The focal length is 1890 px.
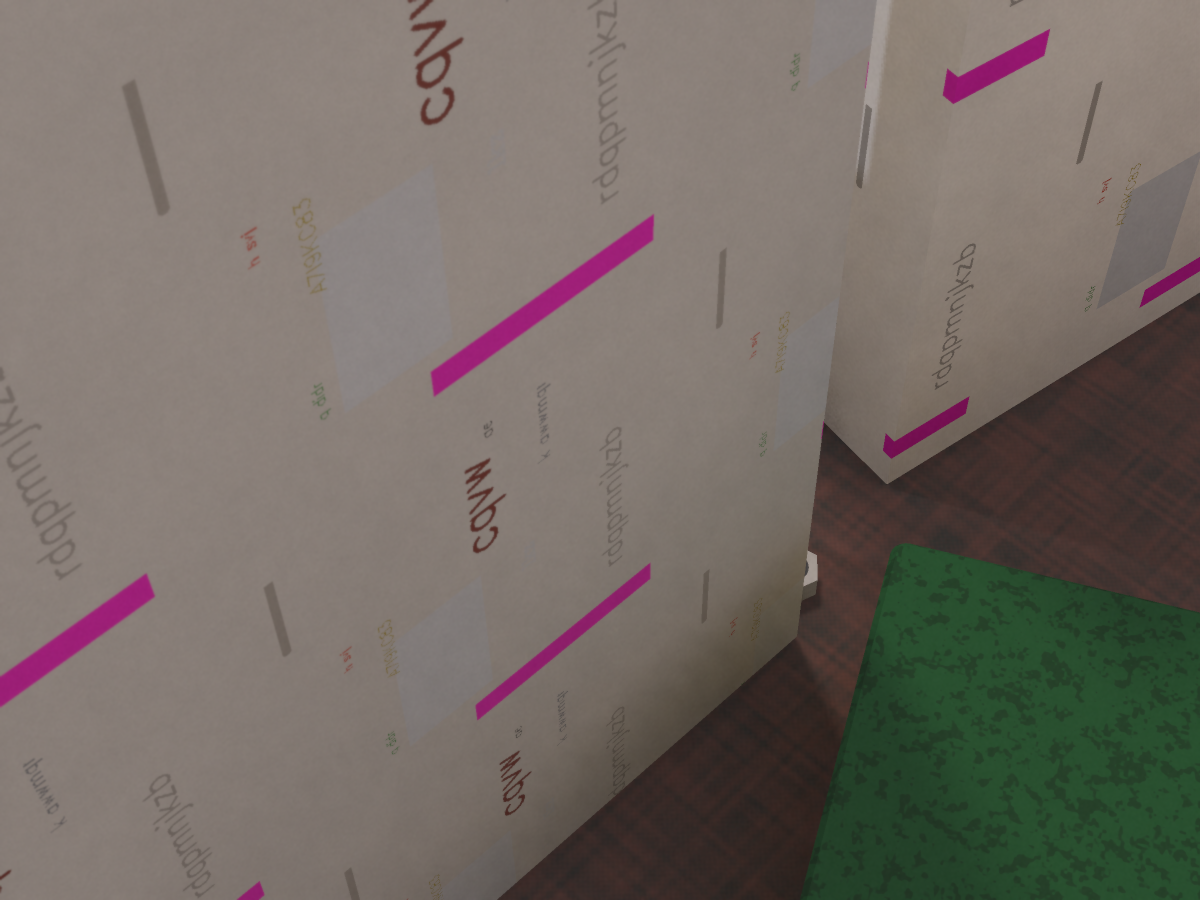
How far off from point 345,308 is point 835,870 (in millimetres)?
130

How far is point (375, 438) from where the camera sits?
8.16 inches

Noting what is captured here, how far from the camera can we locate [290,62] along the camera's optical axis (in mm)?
163

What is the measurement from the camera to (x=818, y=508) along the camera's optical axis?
363 mm

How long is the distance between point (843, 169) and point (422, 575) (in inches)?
3.05

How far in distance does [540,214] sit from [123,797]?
0.08 m

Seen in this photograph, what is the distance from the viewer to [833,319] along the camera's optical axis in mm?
275

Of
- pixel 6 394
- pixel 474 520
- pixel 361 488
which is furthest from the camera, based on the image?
pixel 474 520

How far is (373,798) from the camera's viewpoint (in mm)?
259

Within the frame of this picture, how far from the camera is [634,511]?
26.5cm

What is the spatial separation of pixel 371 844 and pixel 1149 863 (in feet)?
0.37

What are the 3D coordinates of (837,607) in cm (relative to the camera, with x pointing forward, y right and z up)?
(35.0, 4.4, -2.9)

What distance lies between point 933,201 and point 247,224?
16.1 cm

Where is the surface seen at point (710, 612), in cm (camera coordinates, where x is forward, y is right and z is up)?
(30.8, 1.8, -2.6)

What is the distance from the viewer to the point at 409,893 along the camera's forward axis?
0.29 m

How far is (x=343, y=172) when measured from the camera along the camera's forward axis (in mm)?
177

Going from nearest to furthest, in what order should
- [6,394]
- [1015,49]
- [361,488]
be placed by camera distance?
1. [6,394]
2. [361,488]
3. [1015,49]

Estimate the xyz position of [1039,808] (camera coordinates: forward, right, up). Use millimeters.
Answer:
(283, 66, -54)

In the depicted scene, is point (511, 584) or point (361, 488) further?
point (511, 584)

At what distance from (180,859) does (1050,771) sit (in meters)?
0.13

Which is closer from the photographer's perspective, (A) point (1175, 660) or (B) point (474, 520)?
(B) point (474, 520)

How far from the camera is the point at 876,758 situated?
288 millimetres

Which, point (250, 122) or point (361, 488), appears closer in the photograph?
point (250, 122)
